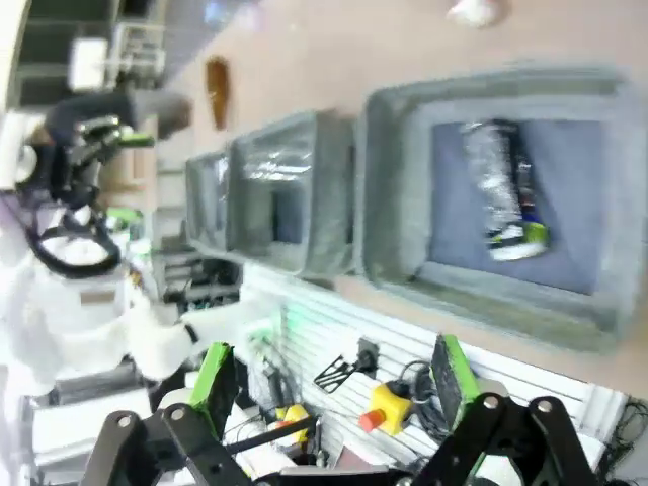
Depth reading at the surface at (348, 337)? A rough figure will do. Spell it out.
Answer:
seventy-eight centimetres
Depth reading at the surface at (531, 332)? A rough figure will do. Spell it out.
Answer:
twenty-seven centimetres
I need the actual distance from the surface at (261, 181) to the surface at (284, 362), not the on-screen one. A rough figure will do. Spell it out.
Answer:
fifty-four centimetres
